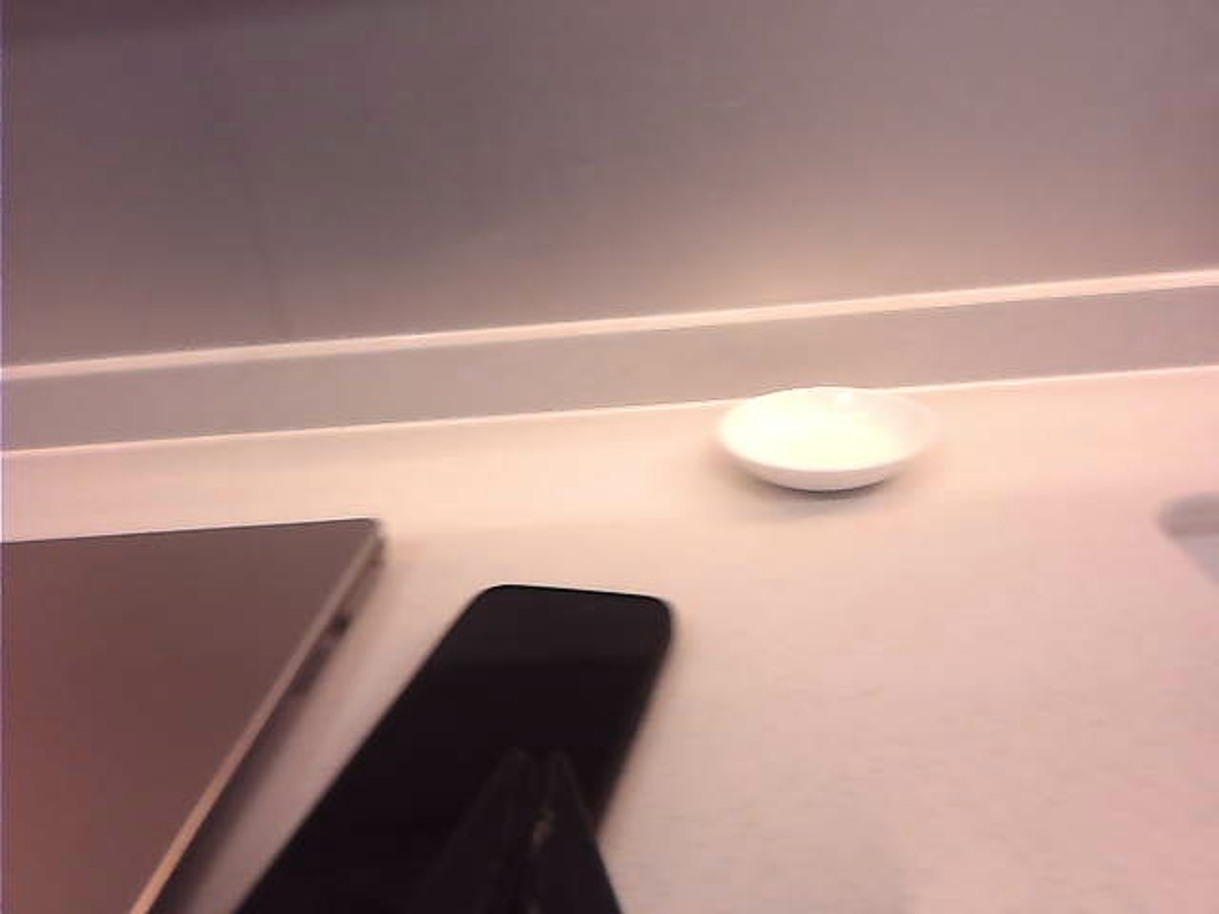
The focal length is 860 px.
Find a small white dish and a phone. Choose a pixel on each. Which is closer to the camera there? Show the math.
Small white dish: at (823, 435), depth ≈ 44.4 cm
Phone: at (475, 741), depth ≈ 25.9 cm
Comparison: 25.9 < 44.4
Closer: phone
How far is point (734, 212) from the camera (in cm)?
49.2
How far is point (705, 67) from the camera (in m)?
0.460
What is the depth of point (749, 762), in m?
0.256
